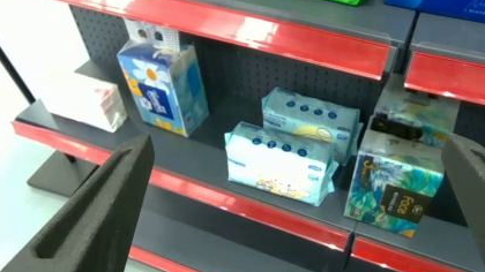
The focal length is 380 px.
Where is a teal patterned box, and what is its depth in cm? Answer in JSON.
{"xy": [400, 168], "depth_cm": 57.6}
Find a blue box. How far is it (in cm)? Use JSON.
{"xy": [161, 70], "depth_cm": 73.1}
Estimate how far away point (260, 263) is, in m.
1.03
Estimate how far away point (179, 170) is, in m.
0.79
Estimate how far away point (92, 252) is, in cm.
8.4
